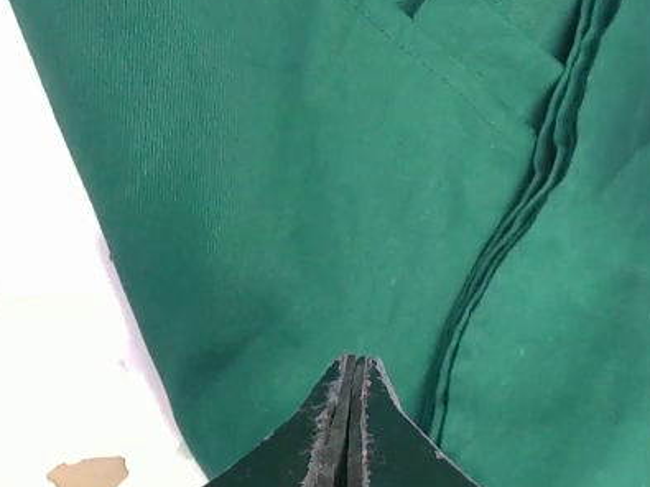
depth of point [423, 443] It's about 9.2 centimetres away.
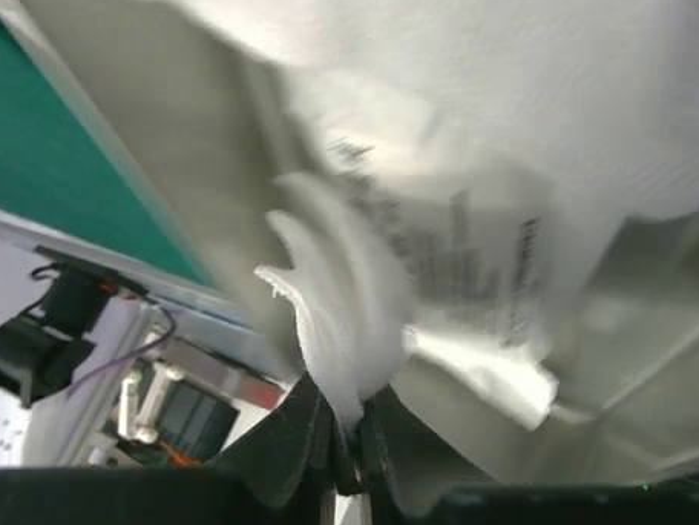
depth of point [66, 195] It's about 33.0 centimetres away.
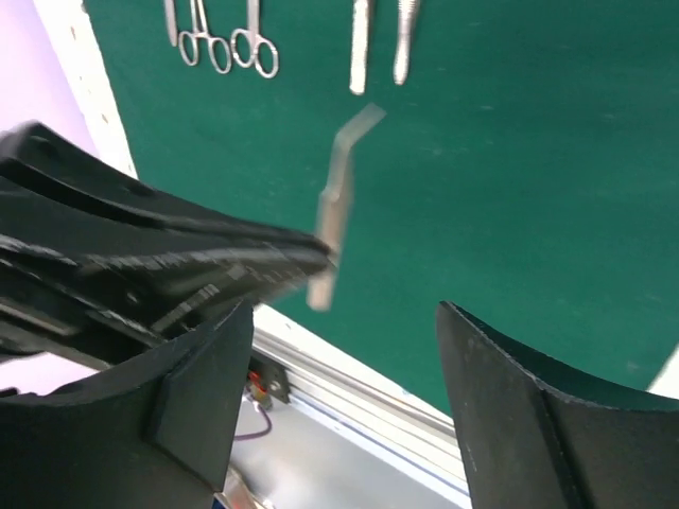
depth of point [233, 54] It's about 34.3 centimetres away.
